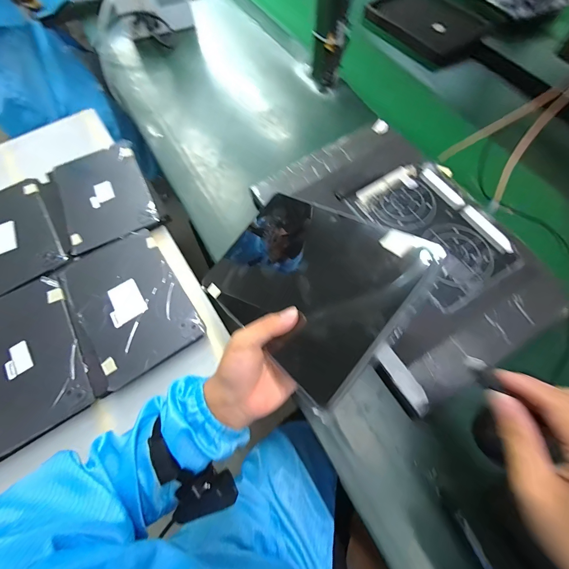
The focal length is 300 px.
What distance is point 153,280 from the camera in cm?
53.7

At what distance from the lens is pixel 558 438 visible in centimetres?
19.5

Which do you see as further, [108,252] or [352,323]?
[108,252]

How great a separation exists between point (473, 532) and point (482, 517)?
1.8cm

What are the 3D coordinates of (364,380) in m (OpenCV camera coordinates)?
(0.099, 0.119, 0.373)

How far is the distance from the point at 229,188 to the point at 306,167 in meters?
0.13

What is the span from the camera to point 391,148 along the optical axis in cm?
47.9

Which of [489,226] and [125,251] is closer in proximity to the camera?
[489,226]

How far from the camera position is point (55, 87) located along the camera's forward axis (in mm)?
884

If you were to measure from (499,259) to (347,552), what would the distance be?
0.52 meters

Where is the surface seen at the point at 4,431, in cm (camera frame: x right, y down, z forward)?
(-41.1, 21.6, 44.4)

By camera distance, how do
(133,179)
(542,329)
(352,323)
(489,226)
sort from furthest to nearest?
(133,179) > (489,226) > (542,329) > (352,323)

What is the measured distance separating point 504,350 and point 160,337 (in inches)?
18.97

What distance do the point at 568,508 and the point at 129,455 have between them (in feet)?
1.19

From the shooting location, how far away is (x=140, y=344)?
0.49 m

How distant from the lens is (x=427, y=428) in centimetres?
34.4

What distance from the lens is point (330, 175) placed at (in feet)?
1.54

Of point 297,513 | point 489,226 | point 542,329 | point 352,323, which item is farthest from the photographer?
point 297,513

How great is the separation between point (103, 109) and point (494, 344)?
3.958 ft

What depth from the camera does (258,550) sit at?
1.380ft

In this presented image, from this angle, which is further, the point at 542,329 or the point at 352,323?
the point at 542,329

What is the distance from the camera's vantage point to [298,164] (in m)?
0.48

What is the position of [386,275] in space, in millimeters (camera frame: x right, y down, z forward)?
(90, -8, 268)
